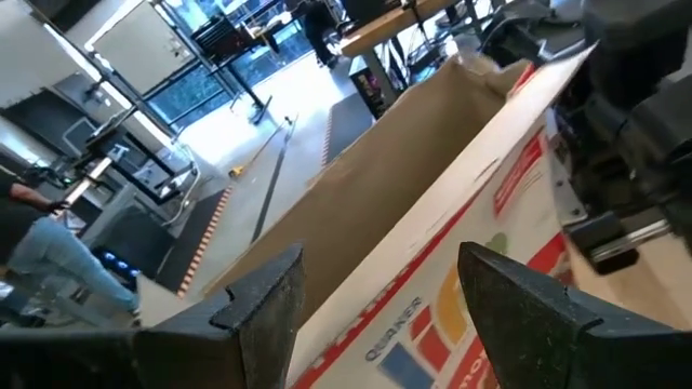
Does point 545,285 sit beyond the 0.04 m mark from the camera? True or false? True
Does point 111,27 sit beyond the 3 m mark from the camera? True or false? True
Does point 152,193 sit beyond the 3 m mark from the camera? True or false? True
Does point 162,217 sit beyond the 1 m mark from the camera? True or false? True
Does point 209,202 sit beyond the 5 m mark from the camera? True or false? False
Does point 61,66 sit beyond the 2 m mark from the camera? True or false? True
